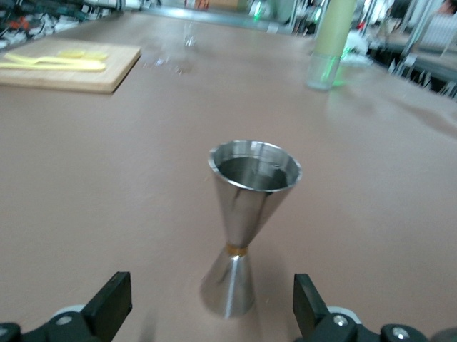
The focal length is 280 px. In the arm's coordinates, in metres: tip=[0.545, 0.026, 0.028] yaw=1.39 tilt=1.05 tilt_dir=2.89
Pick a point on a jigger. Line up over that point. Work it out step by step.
Jigger: at (248, 221)
Spot straight below the gripper: (213, 278)
Error right in the picture ~ 0.014 m
Error up in the picture ~ 0.005 m
Picture right, in the arm's axes = (cos(yaw), sin(yaw)) = (cos(1.39), sin(1.39)) = (0.180, 0.984)
Picture up, in the arm's axes = (-sin(yaw), cos(yaw)) = (-0.984, 0.180)
Move = error right * picture right + error up * picture up = 0.014 * (0.180, 0.984) + 0.005 * (-0.984, 0.180) = (-0.002, 0.015) m
Target = tip + move = (0.545, 0.026) + (-0.002, 0.015) = (0.543, 0.041) m
Length of the move = sqrt((-0.002)**2 + 0.015**2) = 0.015 m
Lined up before moving (within 0.02 m)? 0.015 < 0.02, so yes
